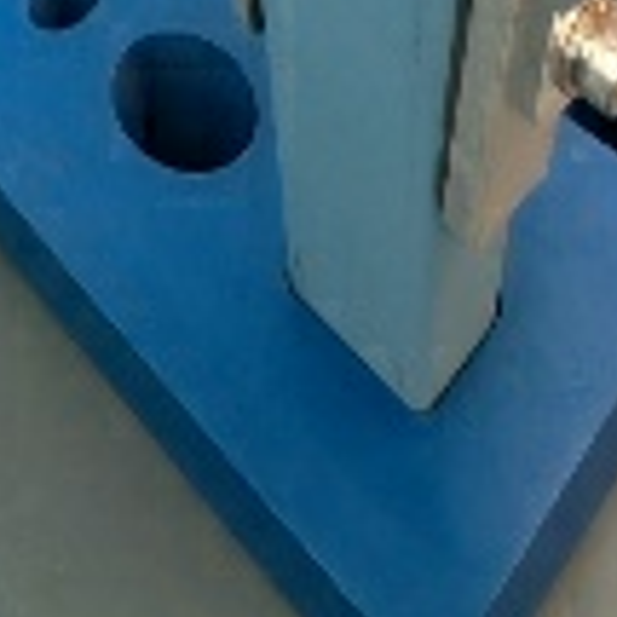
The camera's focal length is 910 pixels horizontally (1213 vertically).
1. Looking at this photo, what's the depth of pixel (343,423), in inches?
The depth is 7.4 in.
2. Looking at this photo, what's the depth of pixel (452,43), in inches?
The depth is 4.9 in.
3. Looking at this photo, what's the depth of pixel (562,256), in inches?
The depth is 7.8 in.
